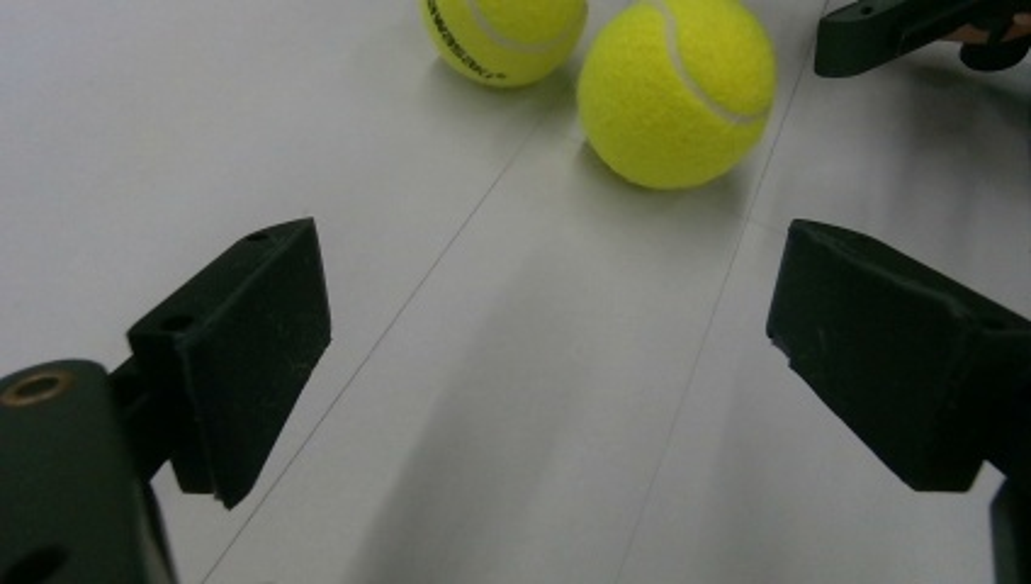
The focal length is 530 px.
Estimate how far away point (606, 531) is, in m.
0.143
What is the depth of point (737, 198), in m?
0.212
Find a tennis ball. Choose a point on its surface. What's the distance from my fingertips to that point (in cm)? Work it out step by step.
Where the fingertips would meet: at (538, 269), depth ≈ 10.8 cm
Tennis ball: at (677, 76), depth ≈ 15.8 cm
Forward = object depth - fingertip depth = 15.8 - 10.8 = 5.0 cm
Right of the fingertips ≈ 4.4 cm
Down from the fingertips ≈ -6.0 cm
Total distance = √(forward² + right² + down²) = √(5.0² + 4.4² + (-6.0)²) = 9.0 cm
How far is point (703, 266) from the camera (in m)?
0.193
